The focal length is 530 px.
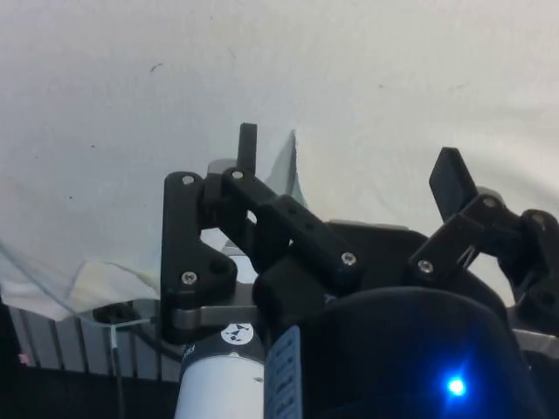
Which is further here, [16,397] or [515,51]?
[16,397]

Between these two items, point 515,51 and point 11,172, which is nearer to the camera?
point 515,51

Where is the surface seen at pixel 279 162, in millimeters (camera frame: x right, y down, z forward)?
(-2, -63, 599)

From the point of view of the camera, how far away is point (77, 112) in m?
0.570

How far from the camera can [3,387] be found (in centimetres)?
87.0

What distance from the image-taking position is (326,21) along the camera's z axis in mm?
493

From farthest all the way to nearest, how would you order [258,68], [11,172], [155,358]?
[155,358], [11,172], [258,68]

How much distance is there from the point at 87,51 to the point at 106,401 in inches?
23.59

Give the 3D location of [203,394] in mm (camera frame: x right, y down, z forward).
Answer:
(-79, 180, 549)

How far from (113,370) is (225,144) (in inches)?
19.58

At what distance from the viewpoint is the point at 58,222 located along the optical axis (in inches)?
26.70

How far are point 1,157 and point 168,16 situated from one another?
10.79 inches

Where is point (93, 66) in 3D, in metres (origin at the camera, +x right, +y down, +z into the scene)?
(-0.187, -0.152, 0.534)

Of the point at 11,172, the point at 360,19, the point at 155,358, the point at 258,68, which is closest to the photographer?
the point at 360,19

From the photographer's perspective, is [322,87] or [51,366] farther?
[51,366]

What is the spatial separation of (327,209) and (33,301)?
457mm

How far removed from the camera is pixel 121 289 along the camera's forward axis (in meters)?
0.729

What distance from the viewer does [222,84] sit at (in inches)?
21.23

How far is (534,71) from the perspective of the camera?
515 mm

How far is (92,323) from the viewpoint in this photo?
0.799 metres

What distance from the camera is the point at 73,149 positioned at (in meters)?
0.602

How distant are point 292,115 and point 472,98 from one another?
0.182 metres

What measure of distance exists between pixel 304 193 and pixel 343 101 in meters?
0.118
